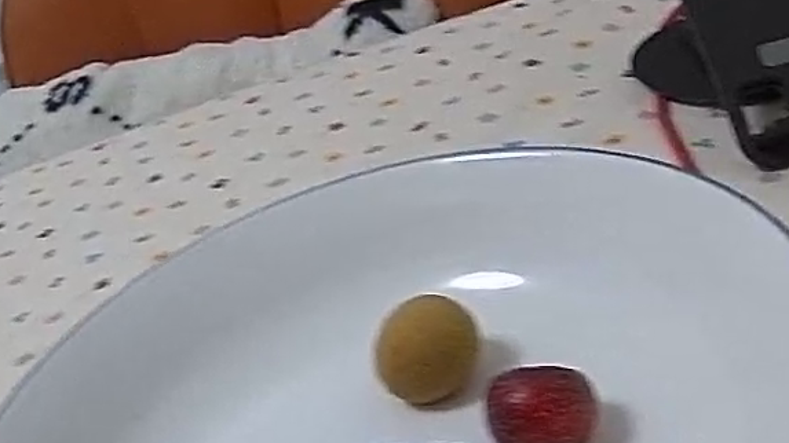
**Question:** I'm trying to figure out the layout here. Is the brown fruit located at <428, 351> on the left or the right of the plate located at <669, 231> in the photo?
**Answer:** left

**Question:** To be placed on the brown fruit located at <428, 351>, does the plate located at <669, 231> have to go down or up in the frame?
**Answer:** down

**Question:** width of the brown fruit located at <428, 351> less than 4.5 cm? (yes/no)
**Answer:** yes

